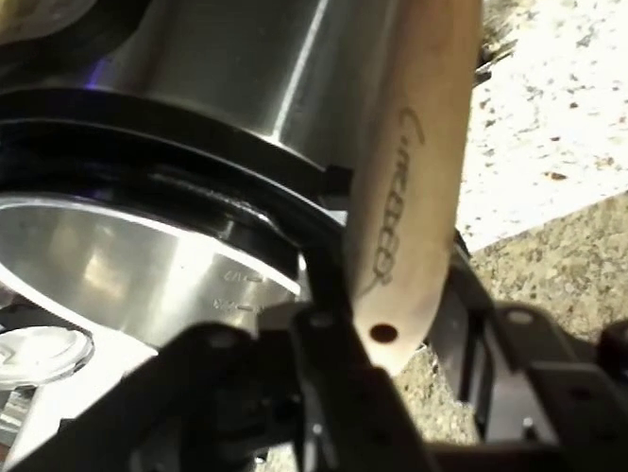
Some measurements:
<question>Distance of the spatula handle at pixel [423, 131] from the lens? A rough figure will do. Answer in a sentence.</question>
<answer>Measured from the camera, the spatula handle at pixel [423, 131] is 15 cm away.</answer>
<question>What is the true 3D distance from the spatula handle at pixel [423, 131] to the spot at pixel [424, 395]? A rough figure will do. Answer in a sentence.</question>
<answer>The spot at pixel [424, 395] lies at a distance from the spatula handle at pixel [423, 131] of about 50 cm.</answer>
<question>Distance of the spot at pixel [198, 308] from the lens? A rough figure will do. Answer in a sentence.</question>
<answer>The camera depth at the spot at pixel [198, 308] is 41 cm.</answer>
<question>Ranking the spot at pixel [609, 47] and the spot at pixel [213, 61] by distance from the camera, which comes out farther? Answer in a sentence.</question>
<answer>Comparing how far the spot at pixel [609, 47] and the spot at pixel [213, 61] are from the camera, the farther is the spot at pixel [609, 47].</answer>
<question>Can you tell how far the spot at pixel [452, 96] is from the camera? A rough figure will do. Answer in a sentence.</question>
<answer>Measured from the camera, the spot at pixel [452, 96] is 15 cm away.</answer>
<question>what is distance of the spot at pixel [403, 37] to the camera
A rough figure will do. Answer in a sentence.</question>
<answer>The estimated depth of the spot at pixel [403, 37] from the camera is 15 cm.</answer>
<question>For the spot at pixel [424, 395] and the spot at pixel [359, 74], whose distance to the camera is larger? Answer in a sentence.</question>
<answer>Looking at the spot at pixel [424, 395] and the spot at pixel [359, 74], the one further back is the spot at pixel [424, 395].</answer>
